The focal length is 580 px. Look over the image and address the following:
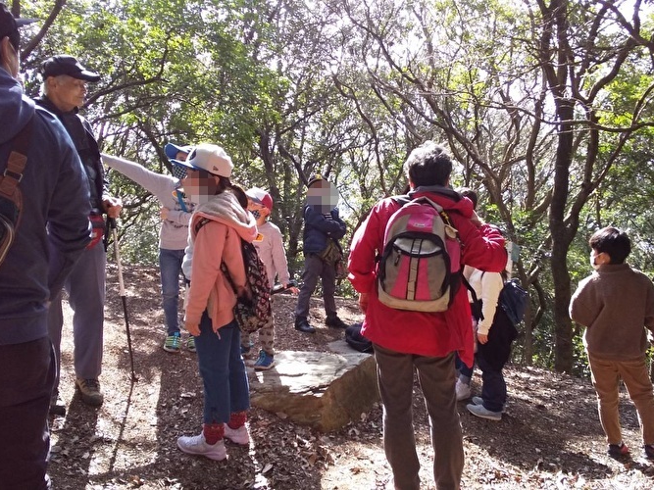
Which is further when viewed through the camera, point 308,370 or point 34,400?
point 308,370

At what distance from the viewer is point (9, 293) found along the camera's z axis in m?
1.80

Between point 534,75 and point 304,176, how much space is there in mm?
11120

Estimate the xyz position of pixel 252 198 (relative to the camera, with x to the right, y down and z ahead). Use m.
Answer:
(-0.63, -0.39, 4.93)

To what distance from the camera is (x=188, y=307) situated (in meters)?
3.22

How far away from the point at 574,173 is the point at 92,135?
13027mm

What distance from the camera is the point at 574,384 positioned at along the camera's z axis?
6806 millimetres

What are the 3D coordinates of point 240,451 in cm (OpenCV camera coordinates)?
(-55, 133, 378)

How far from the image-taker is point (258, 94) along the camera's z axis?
472 inches

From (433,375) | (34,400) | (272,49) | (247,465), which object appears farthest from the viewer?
(272,49)

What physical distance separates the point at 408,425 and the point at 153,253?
2217 cm

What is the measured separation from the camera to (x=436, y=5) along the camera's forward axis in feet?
39.4

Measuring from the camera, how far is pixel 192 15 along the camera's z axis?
460 inches

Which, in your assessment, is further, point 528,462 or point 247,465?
point 528,462

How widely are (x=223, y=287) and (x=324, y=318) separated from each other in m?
5.03

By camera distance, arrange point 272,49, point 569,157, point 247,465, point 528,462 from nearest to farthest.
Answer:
point 247,465
point 528,462
point 569,157
point 272,49

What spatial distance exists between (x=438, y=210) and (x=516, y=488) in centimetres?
210

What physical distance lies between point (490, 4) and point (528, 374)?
24.6 feet

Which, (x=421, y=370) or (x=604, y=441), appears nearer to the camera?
(x=421, y=370)

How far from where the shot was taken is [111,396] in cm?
435

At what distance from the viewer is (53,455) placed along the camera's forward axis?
3.38m

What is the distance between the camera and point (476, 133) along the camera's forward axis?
12615mm

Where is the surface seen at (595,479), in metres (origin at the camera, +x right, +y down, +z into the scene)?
(1.85, 1.62, 3.97)
